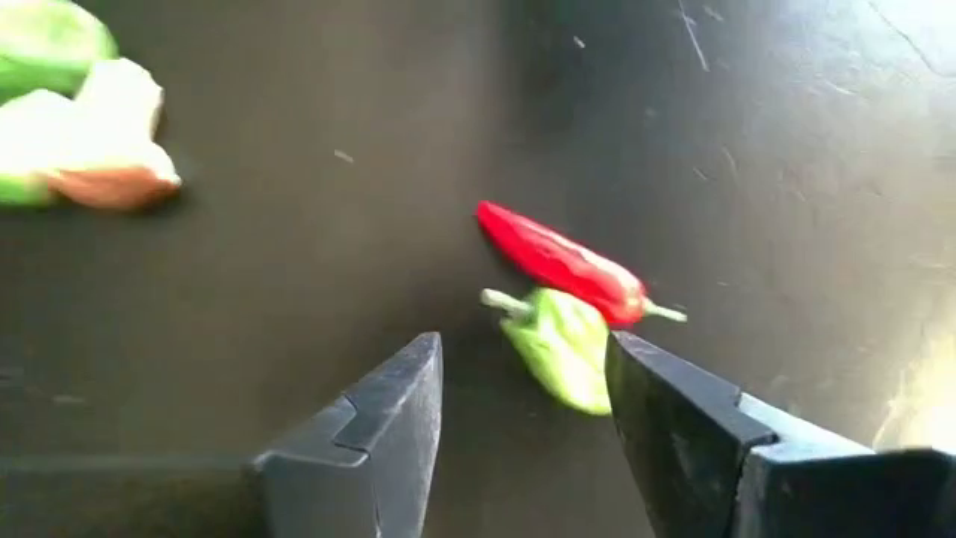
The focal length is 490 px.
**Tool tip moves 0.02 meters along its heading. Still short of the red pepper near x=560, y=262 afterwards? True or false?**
True

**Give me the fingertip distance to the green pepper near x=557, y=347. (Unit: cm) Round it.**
2 centimeters

